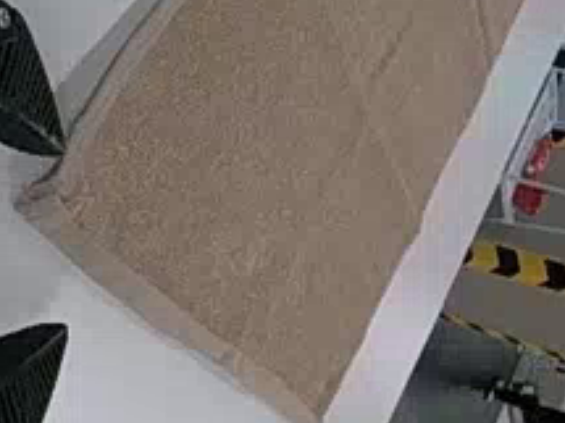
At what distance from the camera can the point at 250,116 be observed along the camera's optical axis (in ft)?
1.010

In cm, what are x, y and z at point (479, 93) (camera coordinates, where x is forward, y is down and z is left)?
(58.0, -11.8, -19.7)

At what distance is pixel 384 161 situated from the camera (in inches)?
17.47

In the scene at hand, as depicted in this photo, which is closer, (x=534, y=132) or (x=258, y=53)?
(x=258, y=53)

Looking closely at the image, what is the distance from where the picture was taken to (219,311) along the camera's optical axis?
32.1cm

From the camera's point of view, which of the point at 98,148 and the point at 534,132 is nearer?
the point at 98,148

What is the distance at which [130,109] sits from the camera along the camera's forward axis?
24.5 cm

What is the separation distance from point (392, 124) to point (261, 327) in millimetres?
188

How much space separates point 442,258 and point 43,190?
1.586 ft

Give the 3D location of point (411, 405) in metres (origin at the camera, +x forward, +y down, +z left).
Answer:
(3.487, 1.202, -0.793)

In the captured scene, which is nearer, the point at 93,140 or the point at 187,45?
the point at 93,140

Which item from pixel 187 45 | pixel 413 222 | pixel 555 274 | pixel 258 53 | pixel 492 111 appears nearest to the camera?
pixel 187 45

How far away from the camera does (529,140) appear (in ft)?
7.176

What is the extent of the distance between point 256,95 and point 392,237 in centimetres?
22.5

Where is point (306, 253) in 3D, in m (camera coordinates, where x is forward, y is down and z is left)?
(0.380, 0.028, -0.015)

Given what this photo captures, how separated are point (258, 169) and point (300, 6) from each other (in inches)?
3.67

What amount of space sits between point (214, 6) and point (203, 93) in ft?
0.133

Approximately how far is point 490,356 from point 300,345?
202.03 inches

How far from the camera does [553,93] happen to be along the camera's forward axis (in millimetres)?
2326

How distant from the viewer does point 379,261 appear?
47.6 centimetres

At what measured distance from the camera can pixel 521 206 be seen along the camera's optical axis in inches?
85.11

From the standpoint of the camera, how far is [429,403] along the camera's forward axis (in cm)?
380.6

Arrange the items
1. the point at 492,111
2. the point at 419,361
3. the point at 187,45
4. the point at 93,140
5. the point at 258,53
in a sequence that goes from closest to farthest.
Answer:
the point at 93,140 < the point at 187,45 < the point at 258,53 < the point at 492,111 < the point at 419,361
